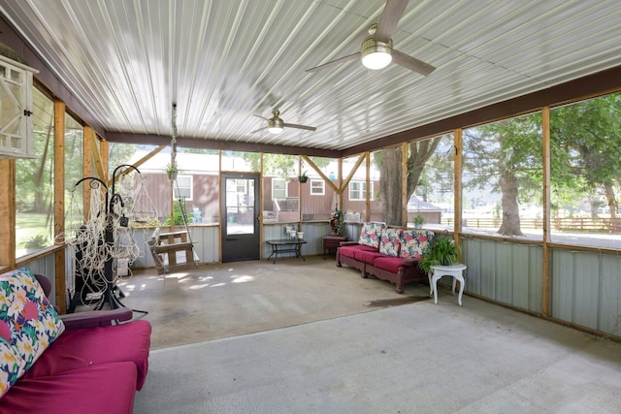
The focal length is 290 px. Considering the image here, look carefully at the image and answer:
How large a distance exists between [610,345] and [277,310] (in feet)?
12.0

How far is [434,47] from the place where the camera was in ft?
9.02

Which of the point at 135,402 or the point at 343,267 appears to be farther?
the point at 343,267

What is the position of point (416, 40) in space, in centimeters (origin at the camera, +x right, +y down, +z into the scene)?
(96, -150, 264)

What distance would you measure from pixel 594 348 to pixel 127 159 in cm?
823

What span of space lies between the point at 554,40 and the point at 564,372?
291cm

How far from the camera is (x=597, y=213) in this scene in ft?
11.1

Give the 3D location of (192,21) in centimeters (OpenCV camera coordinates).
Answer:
(-98, -153, 243)

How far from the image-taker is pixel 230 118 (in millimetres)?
5199

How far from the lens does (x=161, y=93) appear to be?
3.99 meters

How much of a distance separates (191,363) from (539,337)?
142 inches

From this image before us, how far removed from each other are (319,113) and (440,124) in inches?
85.2

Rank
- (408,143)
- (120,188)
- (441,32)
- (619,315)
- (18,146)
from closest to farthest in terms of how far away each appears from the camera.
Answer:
(18,146) < (441,32) < (619,315) < (120,188) < (408,143)

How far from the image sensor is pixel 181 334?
10.5ft

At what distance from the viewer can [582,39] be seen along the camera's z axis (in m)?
2.58

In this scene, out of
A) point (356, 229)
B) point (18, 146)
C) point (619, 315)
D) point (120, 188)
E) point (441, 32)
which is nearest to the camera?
point (18, 146)

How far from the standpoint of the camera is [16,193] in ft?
8.89

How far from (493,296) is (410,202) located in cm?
225

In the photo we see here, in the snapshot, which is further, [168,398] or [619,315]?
[619,315]

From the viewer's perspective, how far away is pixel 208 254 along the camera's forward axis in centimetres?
692

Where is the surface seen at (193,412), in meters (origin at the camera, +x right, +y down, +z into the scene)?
(-0.80, 1.41, 2.01)

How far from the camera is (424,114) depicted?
489 centimetres

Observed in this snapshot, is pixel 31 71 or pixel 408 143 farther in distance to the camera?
pixel 408 143
